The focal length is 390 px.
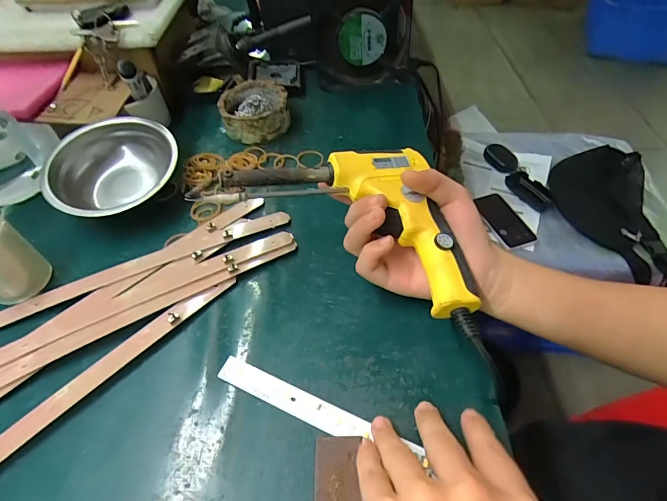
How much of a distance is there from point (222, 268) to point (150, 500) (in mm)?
171

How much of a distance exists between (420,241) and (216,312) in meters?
0.175

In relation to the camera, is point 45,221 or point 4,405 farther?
point 45,221

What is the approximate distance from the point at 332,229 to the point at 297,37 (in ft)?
1.033

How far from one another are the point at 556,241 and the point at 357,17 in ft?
1.897

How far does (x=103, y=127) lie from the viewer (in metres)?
0.422

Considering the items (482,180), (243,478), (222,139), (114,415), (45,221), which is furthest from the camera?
(482,180)

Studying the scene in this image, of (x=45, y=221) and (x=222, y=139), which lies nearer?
(x=45, y=221)

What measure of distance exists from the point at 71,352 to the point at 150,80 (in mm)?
367

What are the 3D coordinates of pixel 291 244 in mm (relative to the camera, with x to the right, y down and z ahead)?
(-39, -6, 361)

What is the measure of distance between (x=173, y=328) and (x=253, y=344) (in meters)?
0.067

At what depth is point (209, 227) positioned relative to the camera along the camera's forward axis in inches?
14.73

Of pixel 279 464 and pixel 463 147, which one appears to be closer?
pixel 279 464

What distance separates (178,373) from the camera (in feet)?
0.955

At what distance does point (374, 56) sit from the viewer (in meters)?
0.524

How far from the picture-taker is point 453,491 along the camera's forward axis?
0.161m

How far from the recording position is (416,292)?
0.999 feet

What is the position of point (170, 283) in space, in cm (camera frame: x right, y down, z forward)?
(-14.0, 2.8, 33.6)

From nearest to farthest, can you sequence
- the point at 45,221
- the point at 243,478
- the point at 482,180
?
the point at 243,478, the point at 45,221, the point at 482,180

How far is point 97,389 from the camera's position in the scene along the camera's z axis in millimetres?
284

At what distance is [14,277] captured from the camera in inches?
13.31

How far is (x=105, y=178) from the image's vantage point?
426 millimetres

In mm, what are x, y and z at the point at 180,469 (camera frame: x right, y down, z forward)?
(-99, 142, 253)
